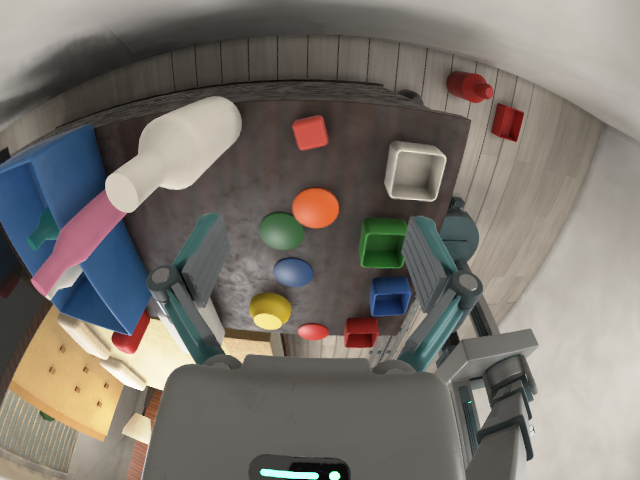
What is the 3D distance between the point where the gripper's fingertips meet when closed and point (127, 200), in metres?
0.197

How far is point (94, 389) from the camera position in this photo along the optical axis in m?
1.798

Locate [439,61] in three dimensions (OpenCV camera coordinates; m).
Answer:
(0.574, -0.858, 0.957)

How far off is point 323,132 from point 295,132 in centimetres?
4.4

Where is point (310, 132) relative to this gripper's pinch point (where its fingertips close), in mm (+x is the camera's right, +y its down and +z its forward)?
(-13, -164, 249)

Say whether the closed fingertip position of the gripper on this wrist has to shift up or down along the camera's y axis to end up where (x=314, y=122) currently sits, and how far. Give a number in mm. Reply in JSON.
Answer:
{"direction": "up", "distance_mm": 177}

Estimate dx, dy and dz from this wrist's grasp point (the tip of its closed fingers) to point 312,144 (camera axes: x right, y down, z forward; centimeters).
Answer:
(-1.0, -14.8, 26.2)

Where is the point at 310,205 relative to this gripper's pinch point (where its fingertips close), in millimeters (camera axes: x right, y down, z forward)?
(-16, -61, 354)

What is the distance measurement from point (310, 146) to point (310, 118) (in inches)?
1.81

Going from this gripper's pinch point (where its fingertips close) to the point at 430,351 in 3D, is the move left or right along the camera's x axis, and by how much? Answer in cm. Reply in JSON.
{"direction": "right", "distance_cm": 3.9}

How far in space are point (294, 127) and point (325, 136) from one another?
5.1cm

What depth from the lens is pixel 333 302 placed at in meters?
0.684

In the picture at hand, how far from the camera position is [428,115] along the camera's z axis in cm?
38.3

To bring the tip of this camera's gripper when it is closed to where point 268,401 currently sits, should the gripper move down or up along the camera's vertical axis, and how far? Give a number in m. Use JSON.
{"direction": "down", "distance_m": 0.038}

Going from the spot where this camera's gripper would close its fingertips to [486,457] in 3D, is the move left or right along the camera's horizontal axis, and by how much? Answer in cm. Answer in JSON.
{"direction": "right", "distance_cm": 18.2}

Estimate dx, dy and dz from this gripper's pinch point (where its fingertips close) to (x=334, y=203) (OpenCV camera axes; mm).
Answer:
(30, -64, 350)

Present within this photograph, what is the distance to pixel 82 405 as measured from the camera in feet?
5.049

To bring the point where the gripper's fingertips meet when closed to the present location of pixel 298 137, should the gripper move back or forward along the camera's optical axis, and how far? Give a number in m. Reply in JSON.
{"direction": "forward", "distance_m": 0.255}

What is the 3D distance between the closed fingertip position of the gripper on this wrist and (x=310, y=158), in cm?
33.7

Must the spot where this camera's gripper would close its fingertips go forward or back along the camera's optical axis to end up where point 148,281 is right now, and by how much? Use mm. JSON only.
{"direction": "back", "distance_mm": 48}
